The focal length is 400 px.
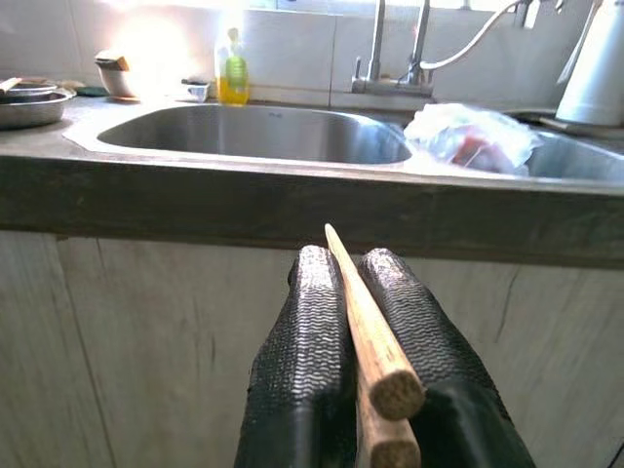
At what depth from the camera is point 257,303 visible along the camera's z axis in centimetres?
48.0

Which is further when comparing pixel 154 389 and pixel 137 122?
pixel 137 122

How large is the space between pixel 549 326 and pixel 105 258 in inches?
21.28

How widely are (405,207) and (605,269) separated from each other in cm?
24.8

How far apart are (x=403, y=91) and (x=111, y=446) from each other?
0.80 m

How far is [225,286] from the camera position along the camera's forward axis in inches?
18.47

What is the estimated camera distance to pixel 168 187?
0.40 m

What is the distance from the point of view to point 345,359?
0.200ft

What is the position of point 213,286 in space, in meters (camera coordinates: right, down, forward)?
(-0.118, 0.068, 0.470)

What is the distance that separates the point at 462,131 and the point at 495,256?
0.699 ft

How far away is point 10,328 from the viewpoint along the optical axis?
0.51 m

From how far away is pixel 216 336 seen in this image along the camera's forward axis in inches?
19.88

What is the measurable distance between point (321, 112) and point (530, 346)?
0.58 m

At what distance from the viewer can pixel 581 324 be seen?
0.49m

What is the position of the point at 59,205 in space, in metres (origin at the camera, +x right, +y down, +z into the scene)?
(-0.263, -0.024, 0.410)

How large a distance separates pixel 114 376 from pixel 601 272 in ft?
2.06

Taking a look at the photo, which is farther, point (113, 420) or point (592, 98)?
point (592, 98)

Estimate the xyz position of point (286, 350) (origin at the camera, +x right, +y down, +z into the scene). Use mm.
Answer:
(-4, 19, 61)

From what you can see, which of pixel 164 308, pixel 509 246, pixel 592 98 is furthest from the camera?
pixel 592 98

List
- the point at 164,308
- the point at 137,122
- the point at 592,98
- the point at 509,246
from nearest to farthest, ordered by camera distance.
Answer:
1. the point at 509,246
2. the point at 164,308
3. the point at 137,122
4. the point at 592,98

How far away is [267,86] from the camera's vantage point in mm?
886

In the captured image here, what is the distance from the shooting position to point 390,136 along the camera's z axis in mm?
691

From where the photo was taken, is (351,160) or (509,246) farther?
(351,160)
